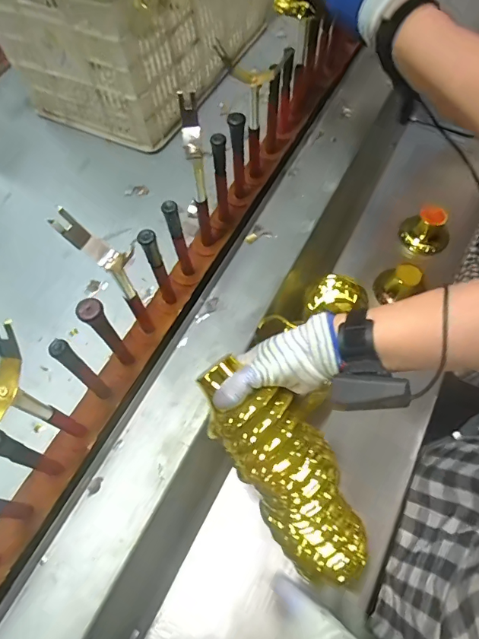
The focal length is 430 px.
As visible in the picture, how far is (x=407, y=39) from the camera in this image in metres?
0.425

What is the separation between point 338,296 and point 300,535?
32.2 centimetres

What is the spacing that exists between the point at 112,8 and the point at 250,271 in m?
0.392

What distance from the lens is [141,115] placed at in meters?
0.699

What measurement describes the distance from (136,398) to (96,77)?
51.0 centimetres

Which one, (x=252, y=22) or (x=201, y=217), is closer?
(x=201, y=217)

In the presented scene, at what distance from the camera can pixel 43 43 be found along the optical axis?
26.60 inches

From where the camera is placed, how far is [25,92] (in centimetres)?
81.0

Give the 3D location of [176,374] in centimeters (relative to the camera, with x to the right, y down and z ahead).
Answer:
(-8.3, 7.3, 56.4)

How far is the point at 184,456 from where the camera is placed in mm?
517

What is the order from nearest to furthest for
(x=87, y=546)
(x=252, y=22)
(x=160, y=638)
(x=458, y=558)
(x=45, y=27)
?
(x=87, y=546) → (x=458, y=558) → (x=160, y=638) → (x=45, y=27) → (x=252, y=22)

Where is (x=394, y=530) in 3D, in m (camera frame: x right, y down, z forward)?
(0.250, 0.339, 0.686)

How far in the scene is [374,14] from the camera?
45.1cm

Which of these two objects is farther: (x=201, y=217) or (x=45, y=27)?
(x=45, y=27)

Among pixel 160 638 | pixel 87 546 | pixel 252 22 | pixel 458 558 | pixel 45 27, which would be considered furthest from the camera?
pixel 252 22

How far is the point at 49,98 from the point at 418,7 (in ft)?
2.115

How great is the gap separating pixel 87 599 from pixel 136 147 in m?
0.685

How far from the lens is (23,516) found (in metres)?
0.468

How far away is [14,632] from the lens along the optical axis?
444 mm

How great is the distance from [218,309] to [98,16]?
0.429 metres

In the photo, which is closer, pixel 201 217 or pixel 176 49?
pixel 201 217

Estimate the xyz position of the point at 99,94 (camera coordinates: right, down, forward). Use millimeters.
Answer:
(-233, -373, 709)

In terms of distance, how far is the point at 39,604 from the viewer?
450mm
